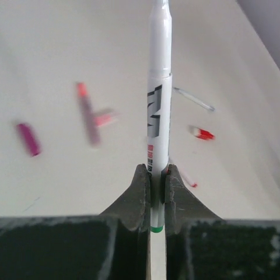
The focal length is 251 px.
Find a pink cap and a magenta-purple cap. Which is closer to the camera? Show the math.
Pink cap: pixel (105, 118), depth ≈ 36.9 cm
Magenta-purple cap: pixel (28, 140), depth ≈ 29.8 cm
Comparison: 29.8 < 36.9
Closer to the camera: magenta-purple cap
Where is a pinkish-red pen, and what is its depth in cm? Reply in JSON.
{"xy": [88, 113], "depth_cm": 35.8}
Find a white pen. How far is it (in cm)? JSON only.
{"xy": [158, 105], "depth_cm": 10.2}
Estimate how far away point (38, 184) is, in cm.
28.9
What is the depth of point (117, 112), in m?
0.384
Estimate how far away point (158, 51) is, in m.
0.093
